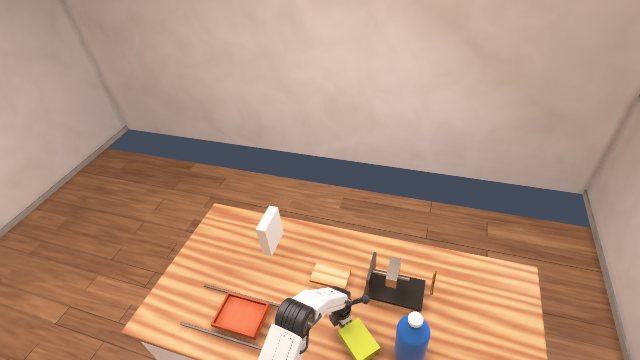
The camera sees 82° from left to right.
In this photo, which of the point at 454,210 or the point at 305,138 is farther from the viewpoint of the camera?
the point at 305,138

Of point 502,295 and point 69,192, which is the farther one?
point 69,192

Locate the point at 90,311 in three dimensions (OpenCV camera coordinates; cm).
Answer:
(-151.9, 87.0, 245.9)

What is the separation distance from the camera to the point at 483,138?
2.821 m

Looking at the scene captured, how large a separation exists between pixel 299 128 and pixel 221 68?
2.734ft

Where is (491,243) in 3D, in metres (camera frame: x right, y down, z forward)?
(1.199, 0.444, 2.599)

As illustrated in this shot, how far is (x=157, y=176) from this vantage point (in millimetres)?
3456

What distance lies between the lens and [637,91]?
228.1 cm

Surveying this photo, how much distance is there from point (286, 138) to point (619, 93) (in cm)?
246.7

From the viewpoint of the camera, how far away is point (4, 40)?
285.6cm

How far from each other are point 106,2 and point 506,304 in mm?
3571

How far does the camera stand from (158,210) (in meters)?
3.118

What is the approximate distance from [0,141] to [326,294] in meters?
3.234

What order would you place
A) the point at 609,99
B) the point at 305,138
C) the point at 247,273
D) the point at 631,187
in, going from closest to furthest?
the point at 247,273
the point at 631,187
the point at 609,99
the point at 305,138

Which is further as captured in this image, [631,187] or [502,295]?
[631,187]

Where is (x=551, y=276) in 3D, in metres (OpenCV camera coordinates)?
(1.479, 0.617, 2.374)

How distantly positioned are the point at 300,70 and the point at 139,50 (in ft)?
5.039

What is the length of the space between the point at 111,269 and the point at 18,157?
53.03 inches

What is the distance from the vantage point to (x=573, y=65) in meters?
2.297

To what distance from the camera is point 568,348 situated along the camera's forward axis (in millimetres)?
2045

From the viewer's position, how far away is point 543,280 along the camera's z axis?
2.358m

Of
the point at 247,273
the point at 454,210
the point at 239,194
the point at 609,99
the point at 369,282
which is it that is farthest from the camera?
the point at 239,194

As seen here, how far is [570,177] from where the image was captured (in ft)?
9.211
